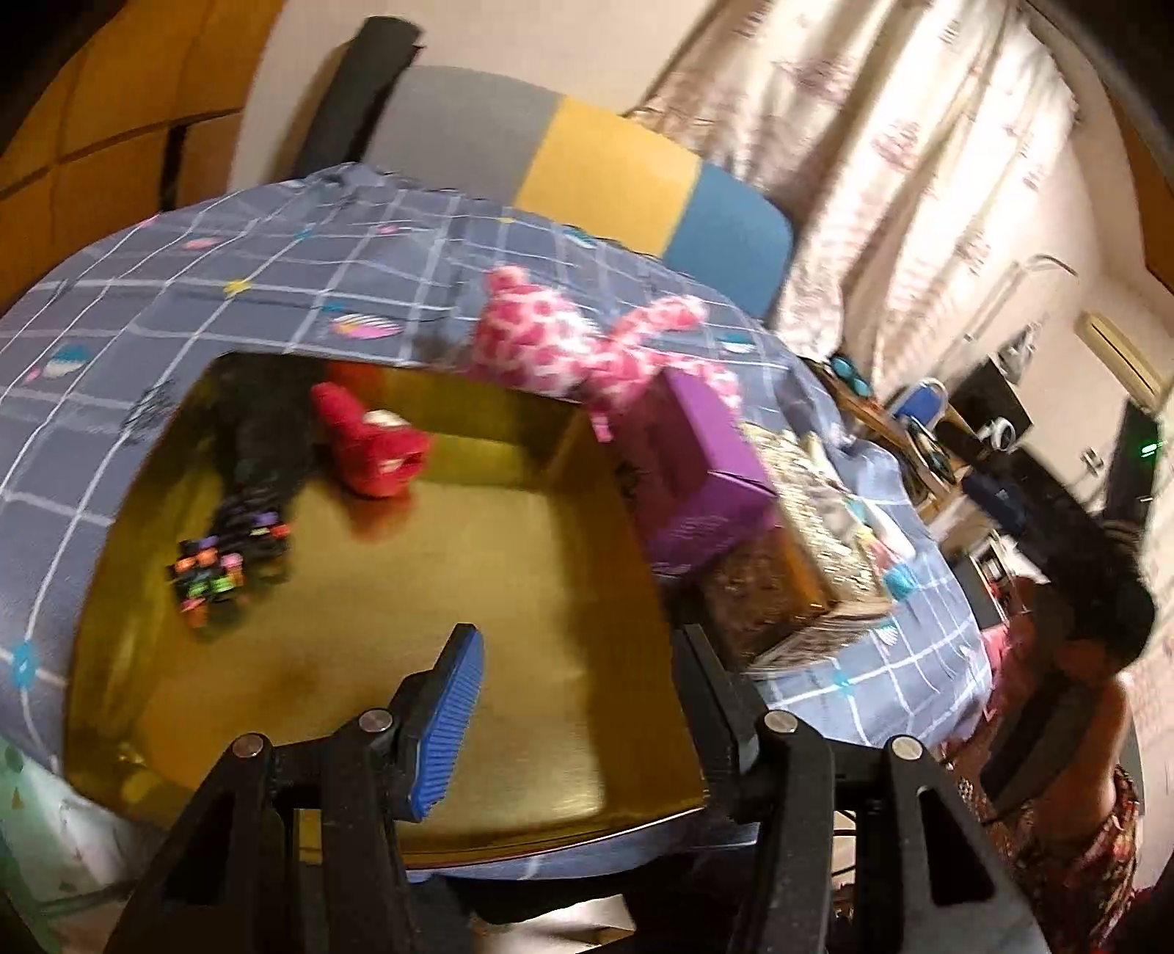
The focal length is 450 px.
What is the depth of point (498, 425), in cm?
32.8
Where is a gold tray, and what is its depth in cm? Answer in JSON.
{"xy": [469, 588], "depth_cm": 25.2}
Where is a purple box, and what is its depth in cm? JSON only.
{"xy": [696, 478], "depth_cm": 22.4}
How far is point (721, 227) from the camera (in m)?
0.946
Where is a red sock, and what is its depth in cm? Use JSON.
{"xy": [371, 444], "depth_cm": 23.5}
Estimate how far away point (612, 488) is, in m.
0.282
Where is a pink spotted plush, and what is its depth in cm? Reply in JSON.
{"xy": [579, 353], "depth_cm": 33.1}
